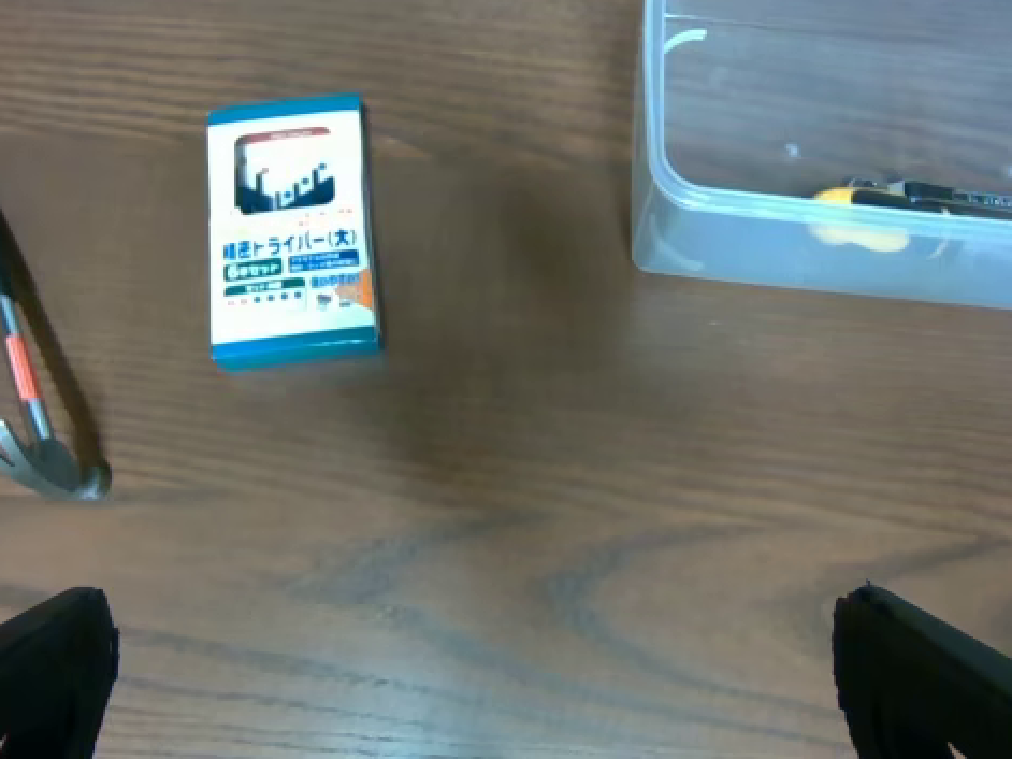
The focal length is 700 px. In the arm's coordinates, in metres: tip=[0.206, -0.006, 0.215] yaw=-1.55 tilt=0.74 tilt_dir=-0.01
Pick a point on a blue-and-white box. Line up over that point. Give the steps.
Blue-and-white box: at (293, 278)
Where the gripper would land: (478, 589)
Error right in the image ≈ -0.089 m
Error up in the image ≈ 0.139 m
Image right, in the arm's axes = (cos(yaw), sin(yaw)) = (cos(-1.55), sin(-1.55)) = (0.021, -1.000)
Image up, in the arm's axes = (-sin(yaw), cos(yaw)) = (1.000, 0.021)
Move = error right * image right + error up * image up = -0.089 * (0.021, -1.000) + 0.139 * (1.000, 0.021) = (0.137, 0.092) m
Goal = tip + move = (0.206, -0.006) + (0.137, 0.092) = (0.343, 0.086) m
Length of the move = sqrt(0.137^2 + 0.092^2) = 0.165 m
Lined up before moving (within 0.02 m)? 0.165 >= 0.02, so no
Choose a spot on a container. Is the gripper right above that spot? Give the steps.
Container: at (987, 89)
Where the gripper would land: (478, 589)
Error right in the image ≈ 0.281 m
Error up in the image ≈ 0.270 m
Image right, in the arm's axes = (cos(yaw), sin(yaw)) = (cos(-1.55), sin(-1.55)) = (0.021, -1.000)
Image up, in the arm's axes = (-sin(yaw), cos(yaw)) = (1.000, 0.021)
Move = error right * image right + error up * image up = 0.281 * (0.021, -1.000) + 0.270 * (1.000, 0.021) = (0.276, -0.275) m
Goal = tip + move = (0.206, -0.006) + (0.276, -0.275) = (0.482, -0.281) m
Length of the move = sqrt(0.276^2 + (-0.275)^2) = 0.390 m
Lined up (within 0.02 m)? 0.390 >= 0.02, so no
